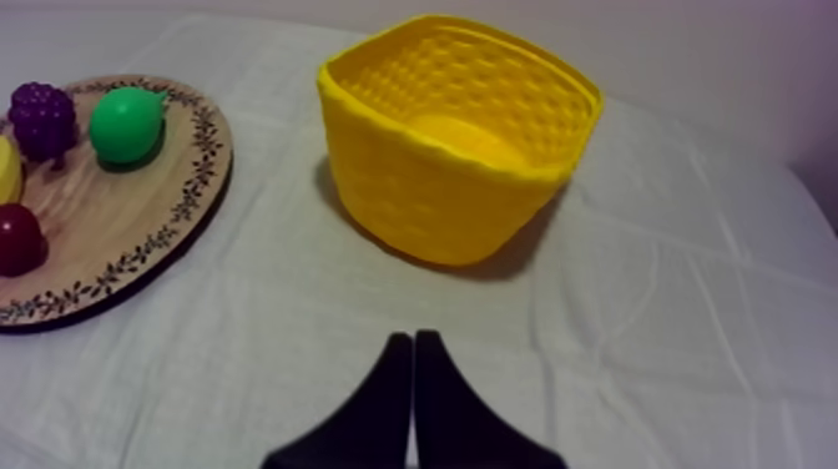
Question: Give your best guess for how wide the basket @ [424, 187] is. Reply in plain English.
Answer: Somewhere near 167mm.

Question: How far is the basket @ [424, 187] away from the pear @ [126, 124]? Reply in plain English.
Answer: Looks like 241mm.

Question: distance from camera to the pear @ [126, 124]? Reply in plain English.
Answer: About 315mm.

